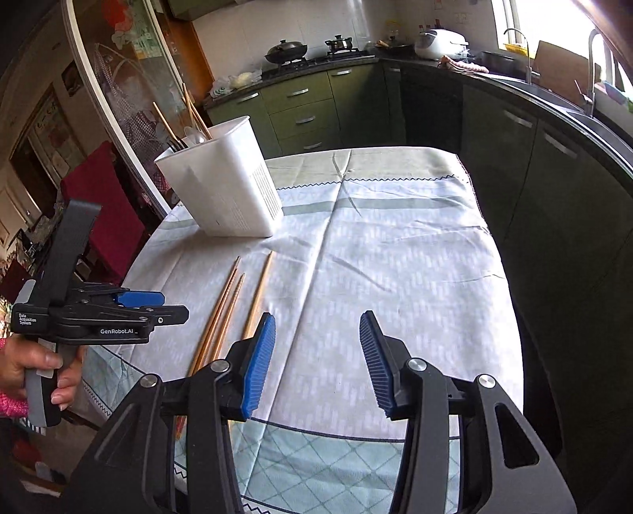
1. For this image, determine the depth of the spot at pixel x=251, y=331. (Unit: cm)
24.5
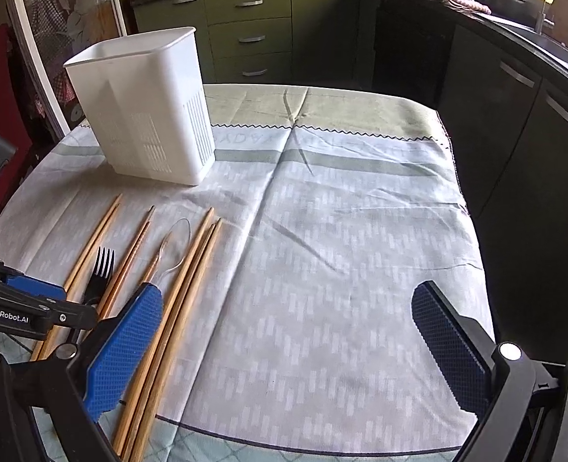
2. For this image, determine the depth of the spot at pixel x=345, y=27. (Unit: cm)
145.7
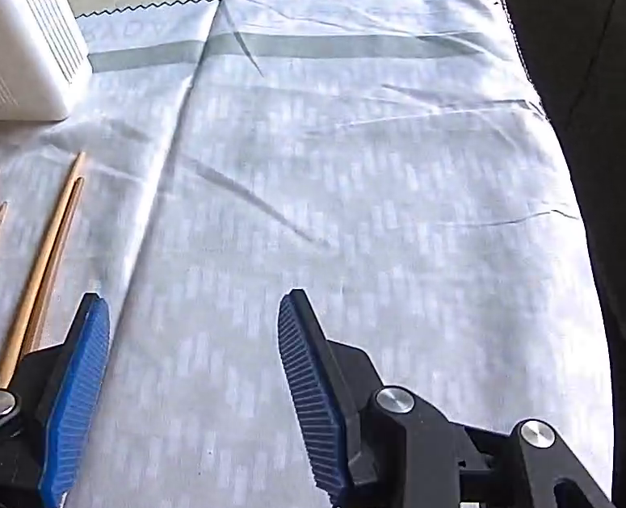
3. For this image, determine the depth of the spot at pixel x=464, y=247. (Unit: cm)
22.6
